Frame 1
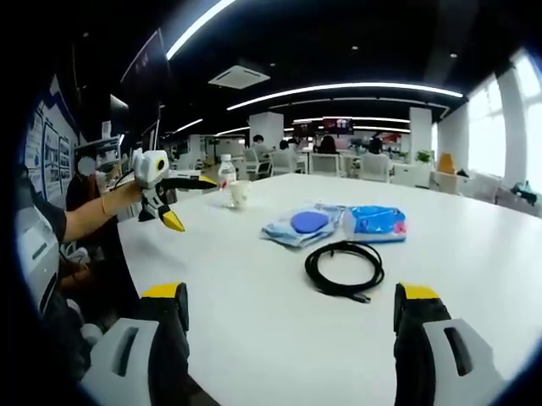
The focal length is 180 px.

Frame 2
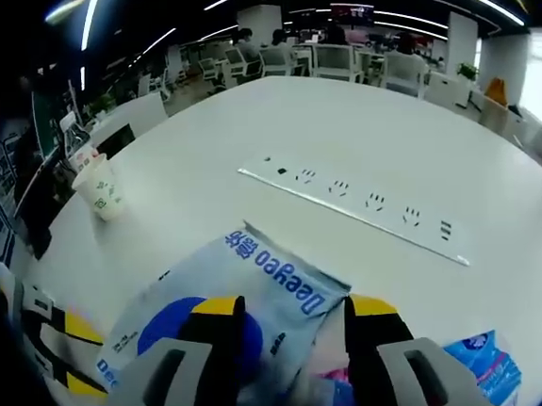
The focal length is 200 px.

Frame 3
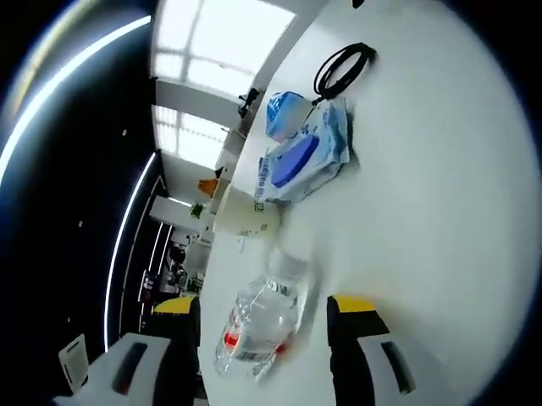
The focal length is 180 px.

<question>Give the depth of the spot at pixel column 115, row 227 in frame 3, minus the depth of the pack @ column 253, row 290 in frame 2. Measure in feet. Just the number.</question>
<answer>8.7</answer>
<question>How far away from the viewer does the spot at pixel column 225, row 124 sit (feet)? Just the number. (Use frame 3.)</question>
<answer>9.7</answer>
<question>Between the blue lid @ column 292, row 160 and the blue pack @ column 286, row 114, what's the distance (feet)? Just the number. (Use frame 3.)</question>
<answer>0.4</answer>
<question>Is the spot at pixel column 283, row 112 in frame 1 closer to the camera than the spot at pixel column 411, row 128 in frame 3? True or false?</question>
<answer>False.</answer>
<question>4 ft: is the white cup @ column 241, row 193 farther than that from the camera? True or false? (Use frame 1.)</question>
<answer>False.</answer>
